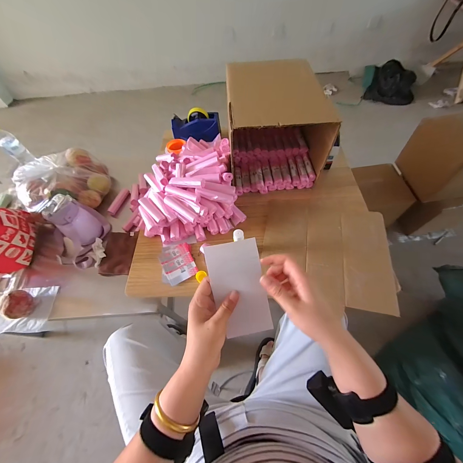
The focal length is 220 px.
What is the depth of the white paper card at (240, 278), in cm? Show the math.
Endpoints: (228, 242), (248, 334)
Physical span ≈ 14.6 cm
Span in pixels = √((248 - 228)² + (334 - 242)²) = 94 px
Distance = focal length × physical span / span in pixels = 220 × 14.6 / 94 = 34.2 cm
